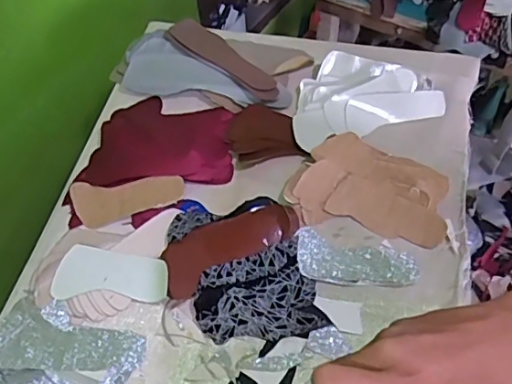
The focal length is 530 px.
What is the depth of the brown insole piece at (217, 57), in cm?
93.2
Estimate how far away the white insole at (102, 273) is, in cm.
71.2
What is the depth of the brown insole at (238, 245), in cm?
73.0
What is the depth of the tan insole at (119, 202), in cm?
79.6
